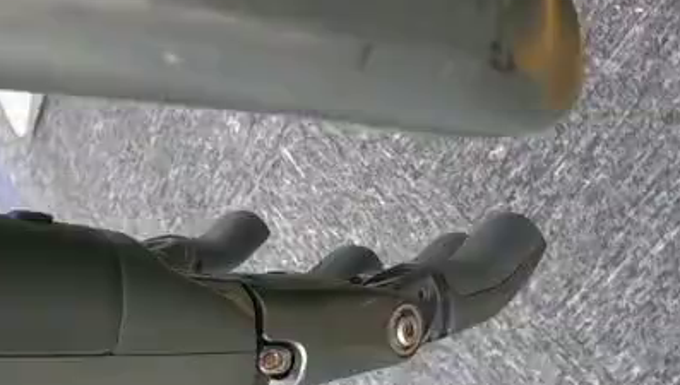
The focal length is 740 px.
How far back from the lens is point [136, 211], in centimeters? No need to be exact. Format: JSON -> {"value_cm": 103}
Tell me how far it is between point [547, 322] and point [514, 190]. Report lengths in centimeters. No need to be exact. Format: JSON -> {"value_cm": 11}
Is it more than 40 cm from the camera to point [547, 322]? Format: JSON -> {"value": true}
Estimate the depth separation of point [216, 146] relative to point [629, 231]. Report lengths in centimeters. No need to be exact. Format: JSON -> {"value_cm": 34}
